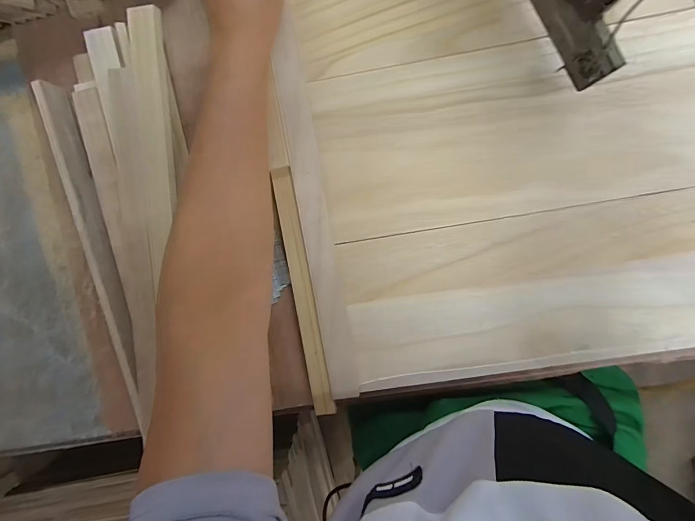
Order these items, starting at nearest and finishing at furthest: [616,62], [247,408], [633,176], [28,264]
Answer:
[247,408]
[616,62]
[633,176]
[28,264]

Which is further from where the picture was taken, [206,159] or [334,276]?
[334,276]

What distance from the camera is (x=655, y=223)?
305mm

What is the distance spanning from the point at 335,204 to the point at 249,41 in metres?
0.146

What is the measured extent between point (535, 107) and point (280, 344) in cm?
32.8

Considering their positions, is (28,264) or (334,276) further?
(28,264)

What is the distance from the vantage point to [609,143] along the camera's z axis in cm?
29.4

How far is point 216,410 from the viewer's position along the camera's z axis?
0.199m

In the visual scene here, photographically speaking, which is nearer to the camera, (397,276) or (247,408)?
(247,408)

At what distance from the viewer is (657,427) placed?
1.001m

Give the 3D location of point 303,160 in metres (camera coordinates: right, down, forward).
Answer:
(-0.039, -0.092, 0.317)

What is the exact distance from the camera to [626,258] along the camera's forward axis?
1.030 ft

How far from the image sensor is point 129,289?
1.115 ft

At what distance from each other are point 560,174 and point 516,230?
6.2cm

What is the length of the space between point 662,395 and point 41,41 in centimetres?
154.3

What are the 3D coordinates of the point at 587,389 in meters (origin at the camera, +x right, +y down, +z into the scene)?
(0.262, 0.139, 0.366)

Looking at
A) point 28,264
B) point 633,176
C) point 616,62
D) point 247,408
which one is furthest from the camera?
point 28,264

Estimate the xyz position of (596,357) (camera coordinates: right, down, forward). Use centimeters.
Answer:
(24.3, 9.4, 32.7)

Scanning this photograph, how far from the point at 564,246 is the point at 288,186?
0.874 ft

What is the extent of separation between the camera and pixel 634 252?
0.312m

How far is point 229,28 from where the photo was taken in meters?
0.259

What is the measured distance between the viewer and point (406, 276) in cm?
33.4

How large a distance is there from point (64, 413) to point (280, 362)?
248mm
